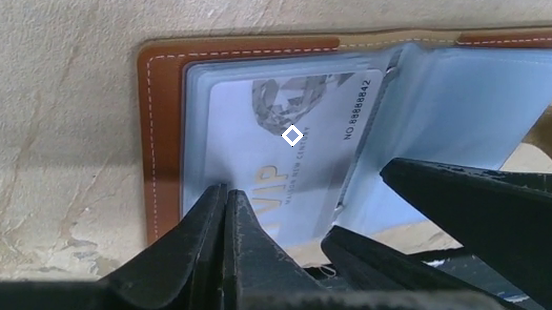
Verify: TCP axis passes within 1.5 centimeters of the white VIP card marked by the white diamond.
no

